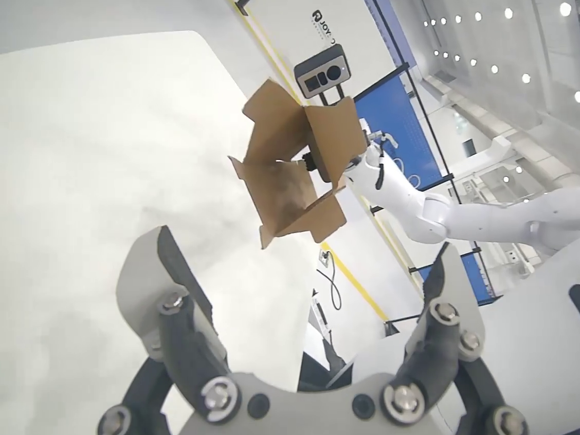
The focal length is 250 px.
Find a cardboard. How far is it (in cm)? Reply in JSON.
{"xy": [282, 189], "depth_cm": 25.5}
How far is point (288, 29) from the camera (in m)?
2.479
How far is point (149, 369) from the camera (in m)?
0.075
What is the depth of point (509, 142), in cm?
447.1
